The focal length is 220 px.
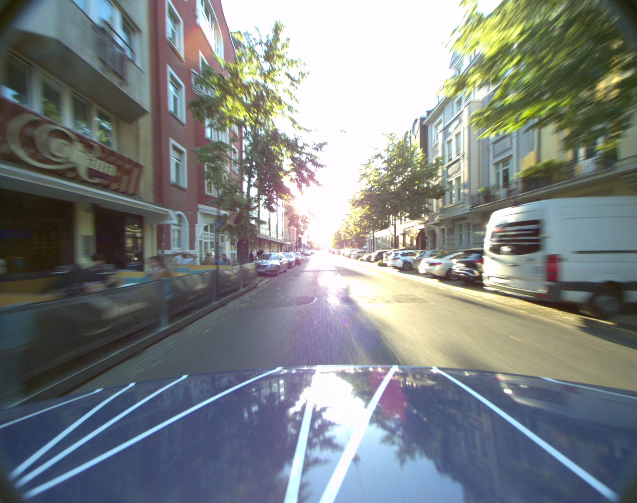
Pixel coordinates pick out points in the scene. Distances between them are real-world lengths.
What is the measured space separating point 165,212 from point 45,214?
3133mm

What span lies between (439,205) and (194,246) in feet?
75.1

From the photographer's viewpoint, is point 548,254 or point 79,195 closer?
point 548,254

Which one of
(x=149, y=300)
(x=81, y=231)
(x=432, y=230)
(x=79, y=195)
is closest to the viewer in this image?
(x=149, y=300)

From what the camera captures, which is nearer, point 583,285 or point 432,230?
point 583,285

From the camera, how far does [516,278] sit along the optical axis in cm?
538

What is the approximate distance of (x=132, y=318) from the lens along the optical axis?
3.24 m

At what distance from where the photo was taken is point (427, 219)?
2540 cm

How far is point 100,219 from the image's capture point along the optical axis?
9.19 metres

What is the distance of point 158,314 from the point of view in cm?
380

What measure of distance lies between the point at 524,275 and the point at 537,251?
616 millimetres

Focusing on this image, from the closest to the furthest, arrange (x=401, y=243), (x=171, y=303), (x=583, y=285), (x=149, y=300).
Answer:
(x=149, y=300), (x=171, y=303), (x=583, y=285), (x=401, y=243)

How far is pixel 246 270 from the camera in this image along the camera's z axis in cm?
833

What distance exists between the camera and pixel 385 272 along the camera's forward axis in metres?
16.6

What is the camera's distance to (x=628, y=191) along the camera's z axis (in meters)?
8.80

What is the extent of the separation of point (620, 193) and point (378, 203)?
13.0 metres

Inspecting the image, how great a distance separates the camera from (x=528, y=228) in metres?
5.13

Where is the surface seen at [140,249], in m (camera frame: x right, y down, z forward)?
(-7.59, -0.18, 9.45)

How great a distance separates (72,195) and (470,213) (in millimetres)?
20944

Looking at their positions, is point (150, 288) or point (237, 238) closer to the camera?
point (150, 288)

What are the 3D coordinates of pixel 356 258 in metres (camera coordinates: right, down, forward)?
(6.00, 0.64, 36.19)

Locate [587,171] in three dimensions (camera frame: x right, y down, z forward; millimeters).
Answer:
(12432, -3836, 10388)

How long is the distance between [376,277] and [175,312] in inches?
442
